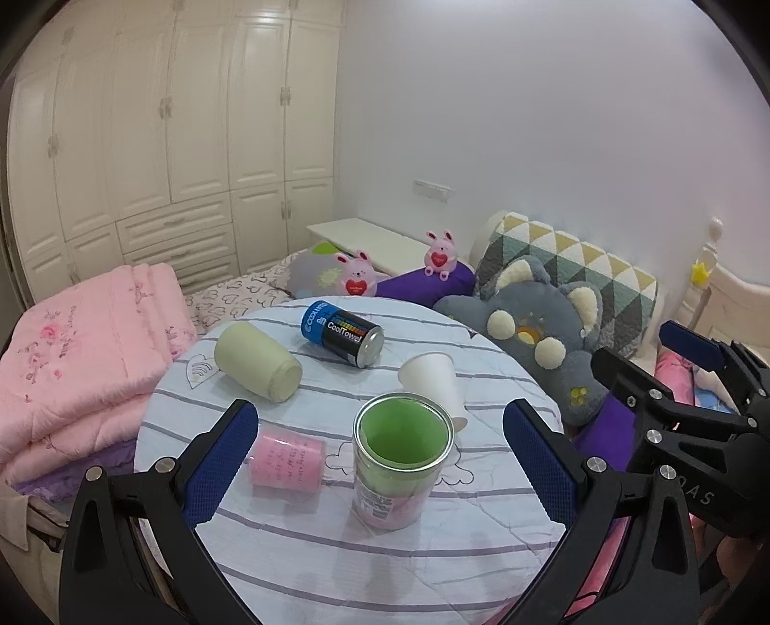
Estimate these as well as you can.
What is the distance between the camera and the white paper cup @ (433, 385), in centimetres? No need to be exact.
32 centimetres
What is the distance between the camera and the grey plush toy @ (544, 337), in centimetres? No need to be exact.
76 centimetres
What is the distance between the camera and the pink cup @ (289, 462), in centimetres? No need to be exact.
23 centimetres
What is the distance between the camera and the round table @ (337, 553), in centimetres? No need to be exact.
20 centimetres
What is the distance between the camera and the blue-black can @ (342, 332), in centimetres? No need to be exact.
40 centimetres
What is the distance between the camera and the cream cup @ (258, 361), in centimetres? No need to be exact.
33 centimetres
